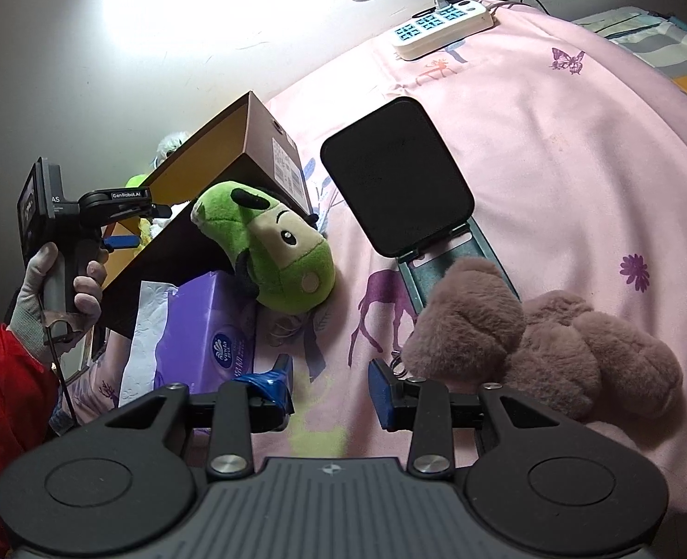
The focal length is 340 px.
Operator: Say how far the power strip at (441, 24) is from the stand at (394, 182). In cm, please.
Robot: 41.5
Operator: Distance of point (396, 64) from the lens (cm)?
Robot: 47.1
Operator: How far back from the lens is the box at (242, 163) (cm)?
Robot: 28.8
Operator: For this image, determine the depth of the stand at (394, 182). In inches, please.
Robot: 7.9
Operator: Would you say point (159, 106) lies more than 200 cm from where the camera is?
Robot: no
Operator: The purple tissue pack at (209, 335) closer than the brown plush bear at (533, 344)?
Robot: no
